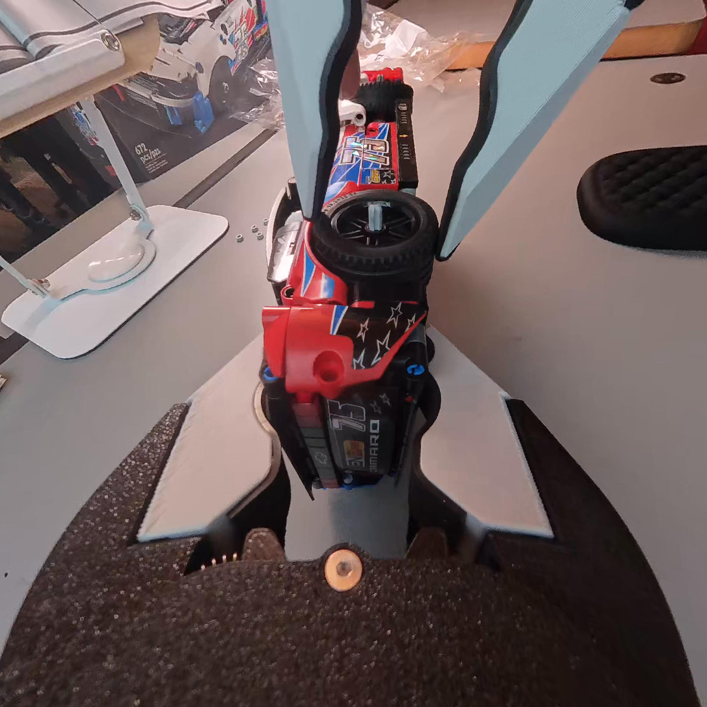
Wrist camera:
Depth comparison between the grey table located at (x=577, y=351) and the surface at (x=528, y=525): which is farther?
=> the grey table located at (x=577, y=351)
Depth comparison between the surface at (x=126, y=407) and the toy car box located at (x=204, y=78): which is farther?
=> the toy car box located at (x=204, y=78)
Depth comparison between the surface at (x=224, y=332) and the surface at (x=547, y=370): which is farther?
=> the surface at (x=224, y=332)
